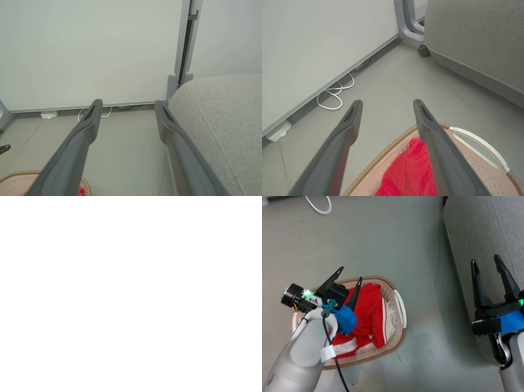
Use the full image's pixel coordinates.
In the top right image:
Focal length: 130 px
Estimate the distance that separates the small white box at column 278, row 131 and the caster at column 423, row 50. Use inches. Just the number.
28.2

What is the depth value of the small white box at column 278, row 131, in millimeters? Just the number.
520

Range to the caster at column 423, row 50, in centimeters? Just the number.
63.0

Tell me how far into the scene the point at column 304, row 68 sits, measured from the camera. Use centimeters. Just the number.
45.5

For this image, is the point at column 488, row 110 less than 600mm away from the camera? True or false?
true

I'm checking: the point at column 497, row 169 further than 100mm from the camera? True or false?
true

